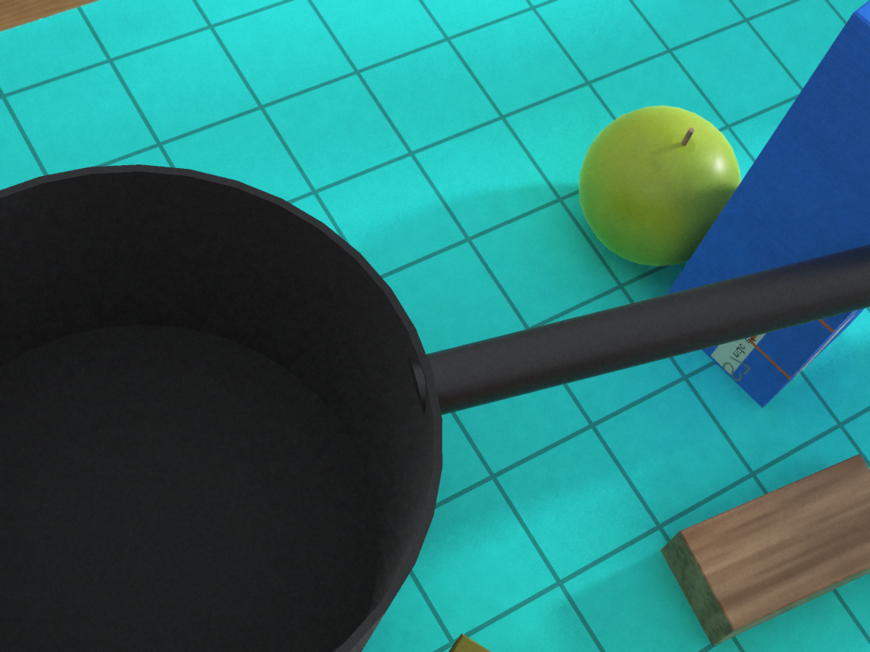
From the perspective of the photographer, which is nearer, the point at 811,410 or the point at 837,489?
the point at 837,489

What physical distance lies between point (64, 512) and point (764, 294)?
11.00 inches

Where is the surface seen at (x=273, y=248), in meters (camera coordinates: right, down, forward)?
(-0.060, -0.029, 0.512)

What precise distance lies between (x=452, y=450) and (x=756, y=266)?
14.8 cm

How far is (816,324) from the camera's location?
557 millimetres

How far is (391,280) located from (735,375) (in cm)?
16.1

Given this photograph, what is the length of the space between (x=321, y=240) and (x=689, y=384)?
208 millimetres

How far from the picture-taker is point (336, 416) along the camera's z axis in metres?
0.574

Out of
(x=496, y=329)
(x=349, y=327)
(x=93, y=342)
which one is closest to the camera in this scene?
(x=349, y=327)

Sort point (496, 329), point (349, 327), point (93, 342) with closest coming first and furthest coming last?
point (349, 327)
point (93, 342)
point (496, 329)

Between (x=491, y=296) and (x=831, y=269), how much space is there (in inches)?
7.02

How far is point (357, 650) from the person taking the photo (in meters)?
0.449

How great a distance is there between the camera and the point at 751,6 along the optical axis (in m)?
0.734

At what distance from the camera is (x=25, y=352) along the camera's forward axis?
1.851 feet

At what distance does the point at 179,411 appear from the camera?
56.4 centimetres

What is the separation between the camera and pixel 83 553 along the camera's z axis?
1.738 feet

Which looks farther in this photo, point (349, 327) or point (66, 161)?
point (66, 161)

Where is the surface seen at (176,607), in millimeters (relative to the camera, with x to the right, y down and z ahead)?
(-99, 108, 526)

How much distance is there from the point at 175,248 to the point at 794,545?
0.909 ft

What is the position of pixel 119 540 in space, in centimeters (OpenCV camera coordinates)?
(-12.3, 8.4, 53.5)

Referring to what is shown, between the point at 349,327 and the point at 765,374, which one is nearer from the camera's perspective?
the point at 349,327

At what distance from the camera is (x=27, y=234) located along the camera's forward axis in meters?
0.496

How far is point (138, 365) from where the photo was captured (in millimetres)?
571
